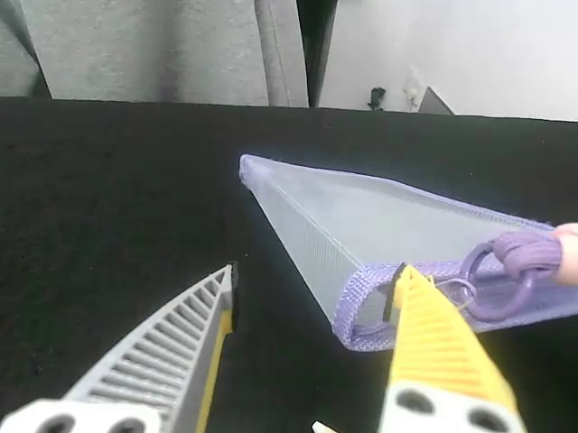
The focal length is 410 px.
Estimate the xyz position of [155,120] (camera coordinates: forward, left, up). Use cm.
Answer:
(41.6, 12.5, 9.2)

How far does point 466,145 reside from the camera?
424mm

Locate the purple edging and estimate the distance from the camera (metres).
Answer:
[347, 308], 0.142 metres

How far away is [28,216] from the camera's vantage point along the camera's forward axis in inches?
11.85

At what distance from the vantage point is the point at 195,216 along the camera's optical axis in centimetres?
31.5

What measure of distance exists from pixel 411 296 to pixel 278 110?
366mm

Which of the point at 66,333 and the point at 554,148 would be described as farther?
the point at 554,148

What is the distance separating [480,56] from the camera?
1.16m

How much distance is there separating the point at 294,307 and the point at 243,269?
45 mm

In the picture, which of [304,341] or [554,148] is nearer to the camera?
[304,341]

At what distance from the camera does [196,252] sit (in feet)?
0.94

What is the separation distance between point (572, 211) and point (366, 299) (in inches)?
12.23

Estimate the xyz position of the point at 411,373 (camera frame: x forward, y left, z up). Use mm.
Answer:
(83, -26, -33)

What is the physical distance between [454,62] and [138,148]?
1.18 meters

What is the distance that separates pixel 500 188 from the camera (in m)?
0.37

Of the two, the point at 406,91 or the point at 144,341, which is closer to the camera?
the point at 144,341

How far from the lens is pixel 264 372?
224 mm

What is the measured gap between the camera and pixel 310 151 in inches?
15.56
